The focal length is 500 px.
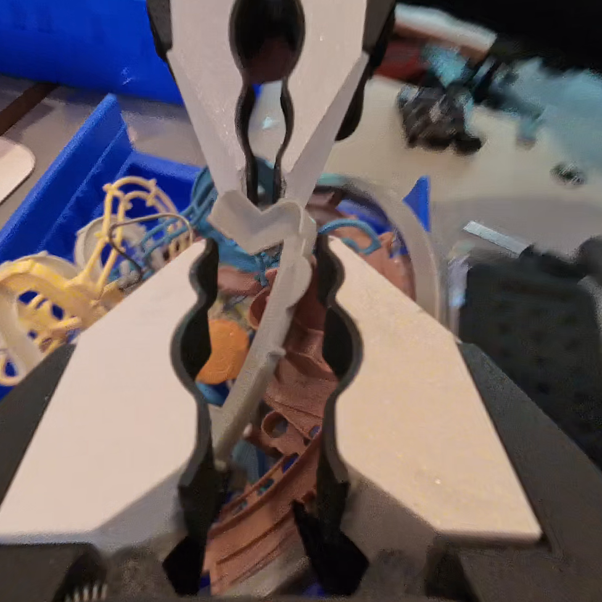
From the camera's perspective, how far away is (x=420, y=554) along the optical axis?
6.5 cm

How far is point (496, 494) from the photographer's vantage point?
0.227ft

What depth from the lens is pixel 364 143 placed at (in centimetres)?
50.6

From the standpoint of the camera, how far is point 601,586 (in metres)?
0.060

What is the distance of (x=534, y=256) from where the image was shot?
0.442 m

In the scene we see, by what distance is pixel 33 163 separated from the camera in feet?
1.303

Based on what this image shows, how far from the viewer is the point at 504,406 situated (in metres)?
0.083

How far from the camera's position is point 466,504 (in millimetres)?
68
